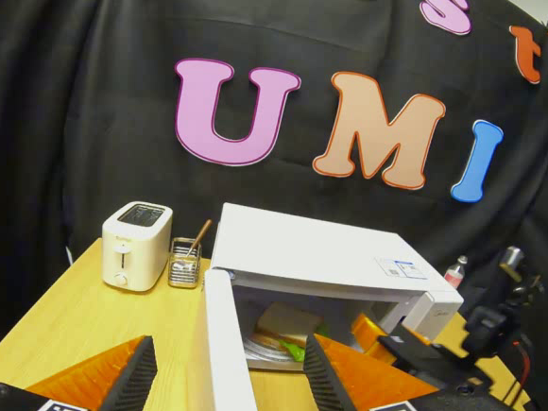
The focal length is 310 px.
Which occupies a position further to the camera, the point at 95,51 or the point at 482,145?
the point at 482,145

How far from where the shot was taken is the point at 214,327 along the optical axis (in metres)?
0.25

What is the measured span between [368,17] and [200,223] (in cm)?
78.7

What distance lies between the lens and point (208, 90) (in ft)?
2.22

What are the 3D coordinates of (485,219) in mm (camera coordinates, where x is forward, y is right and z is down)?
(838, 718, 48)

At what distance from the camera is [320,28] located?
63.6cm

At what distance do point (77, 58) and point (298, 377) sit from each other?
0.95 m

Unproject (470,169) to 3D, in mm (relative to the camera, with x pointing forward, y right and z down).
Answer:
(784, 612, -126)

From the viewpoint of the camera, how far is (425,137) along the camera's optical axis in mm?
738

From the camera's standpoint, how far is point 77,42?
538mm

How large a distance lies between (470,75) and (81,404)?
1075 mm

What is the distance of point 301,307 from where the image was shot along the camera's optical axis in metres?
0.54

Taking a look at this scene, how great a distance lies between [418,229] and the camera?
83.3 cm

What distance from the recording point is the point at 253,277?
13.99 inches

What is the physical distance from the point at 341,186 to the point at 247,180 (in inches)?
9.54

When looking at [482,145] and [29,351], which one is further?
[482,145]

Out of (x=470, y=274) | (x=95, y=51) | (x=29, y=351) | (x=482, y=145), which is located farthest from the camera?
(x=470, y=274)

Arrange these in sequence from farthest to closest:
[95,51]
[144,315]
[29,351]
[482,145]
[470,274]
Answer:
[470,274] → [482,145] → [95,51] → [144,315] → [29,351]

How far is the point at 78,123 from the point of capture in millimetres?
636

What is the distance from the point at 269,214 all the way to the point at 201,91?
38.7 cm

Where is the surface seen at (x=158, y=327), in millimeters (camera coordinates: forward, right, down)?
(492, -210, 260)

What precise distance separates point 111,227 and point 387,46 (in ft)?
2.72

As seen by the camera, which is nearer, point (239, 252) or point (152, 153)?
point (239, 252)
